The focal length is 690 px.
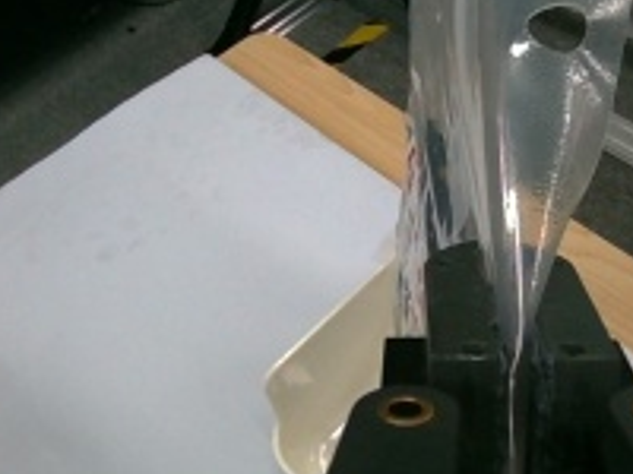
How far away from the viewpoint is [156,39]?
1696 mm

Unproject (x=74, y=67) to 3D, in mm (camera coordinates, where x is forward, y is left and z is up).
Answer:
(1687, 540, 385)

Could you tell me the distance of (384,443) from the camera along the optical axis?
66 millimetres

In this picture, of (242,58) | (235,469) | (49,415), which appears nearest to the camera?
(235,469)

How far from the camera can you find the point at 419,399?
0.072 m

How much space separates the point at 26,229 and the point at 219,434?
0.234m

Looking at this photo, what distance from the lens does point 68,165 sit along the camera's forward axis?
22.86 inches

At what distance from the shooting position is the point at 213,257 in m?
0.500

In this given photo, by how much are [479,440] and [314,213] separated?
42.8 cm

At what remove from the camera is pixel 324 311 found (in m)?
0.457

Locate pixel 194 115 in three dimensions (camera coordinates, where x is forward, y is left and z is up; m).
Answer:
(0.588, 0.096, 0.099)

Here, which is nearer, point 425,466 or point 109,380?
point 425,466

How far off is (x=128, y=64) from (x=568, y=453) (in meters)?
1.700

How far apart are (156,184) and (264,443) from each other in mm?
231

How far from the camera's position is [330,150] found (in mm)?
538

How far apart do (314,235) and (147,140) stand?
175 mm

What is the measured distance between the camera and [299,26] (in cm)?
165.0

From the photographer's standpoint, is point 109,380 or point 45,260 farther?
point 45,260

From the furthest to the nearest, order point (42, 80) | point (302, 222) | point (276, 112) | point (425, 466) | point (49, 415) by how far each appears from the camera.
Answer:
1. point (42, 80)
2. point (276, 112)
3. point (302, 222)
4. point (49, 415)
5. point (425, 466)

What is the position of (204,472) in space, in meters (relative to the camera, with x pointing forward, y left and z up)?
(0.412, 0.064, -0.138)

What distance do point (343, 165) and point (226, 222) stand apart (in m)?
0.096

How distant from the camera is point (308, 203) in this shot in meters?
0.512

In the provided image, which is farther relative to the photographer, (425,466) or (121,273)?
(121,273)
